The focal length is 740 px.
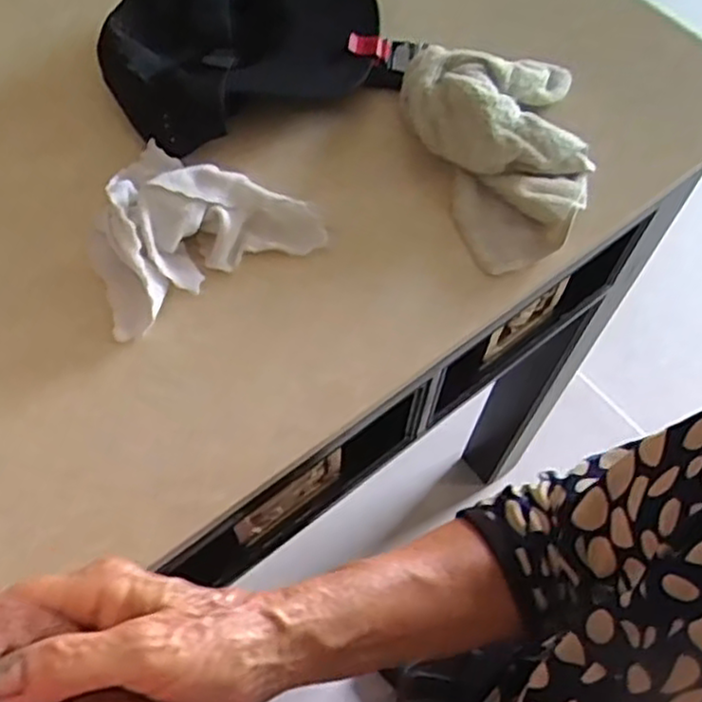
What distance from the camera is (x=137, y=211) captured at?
0.483 m

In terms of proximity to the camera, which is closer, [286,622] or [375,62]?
[286,622]

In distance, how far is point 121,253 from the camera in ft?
1.573

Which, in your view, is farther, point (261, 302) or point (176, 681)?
point (261, 302)

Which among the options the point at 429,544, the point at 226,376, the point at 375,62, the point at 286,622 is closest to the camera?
the point at 286,622

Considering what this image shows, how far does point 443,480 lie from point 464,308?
0.919 metres

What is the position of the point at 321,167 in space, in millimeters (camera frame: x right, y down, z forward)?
(-22, -135, 542)

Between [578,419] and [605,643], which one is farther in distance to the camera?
[578,419]

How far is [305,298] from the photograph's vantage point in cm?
50.1

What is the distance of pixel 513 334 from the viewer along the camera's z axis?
0.724 meters

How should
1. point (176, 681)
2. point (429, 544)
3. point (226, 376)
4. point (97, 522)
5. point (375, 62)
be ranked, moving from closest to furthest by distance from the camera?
point (176, 681) → point (429, 544) → point (97, 522) → point (226, 376) → point (375, 62)

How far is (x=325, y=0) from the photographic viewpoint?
60.7cm

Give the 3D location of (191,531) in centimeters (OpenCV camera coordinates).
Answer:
(-9.2, 10.4, 42.4)

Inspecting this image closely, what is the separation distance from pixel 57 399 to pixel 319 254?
19.4cm

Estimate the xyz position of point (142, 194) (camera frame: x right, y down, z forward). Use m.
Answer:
(-0.137, -0.103, 0.486)

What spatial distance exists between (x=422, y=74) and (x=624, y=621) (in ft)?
1.350

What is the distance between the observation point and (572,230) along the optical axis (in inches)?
20.46

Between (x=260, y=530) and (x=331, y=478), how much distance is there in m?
0.080

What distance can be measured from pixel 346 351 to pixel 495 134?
190 mm

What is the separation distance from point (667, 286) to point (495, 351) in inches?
36.80

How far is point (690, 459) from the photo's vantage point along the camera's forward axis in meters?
0.311

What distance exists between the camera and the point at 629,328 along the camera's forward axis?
1.563 metres

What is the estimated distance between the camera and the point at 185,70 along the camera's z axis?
0.533 meters
